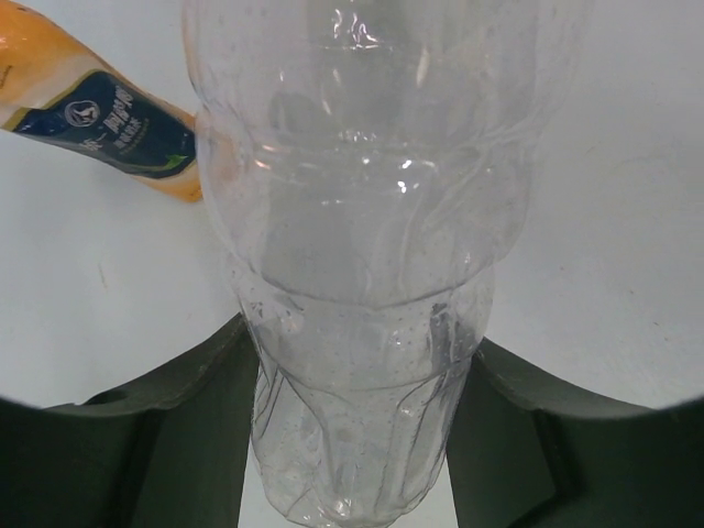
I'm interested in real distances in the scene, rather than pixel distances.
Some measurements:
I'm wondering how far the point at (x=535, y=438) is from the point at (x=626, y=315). 9.8 inches
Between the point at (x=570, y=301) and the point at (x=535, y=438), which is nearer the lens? the point at (x=535, y=438)
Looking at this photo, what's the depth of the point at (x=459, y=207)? 12.3 inches
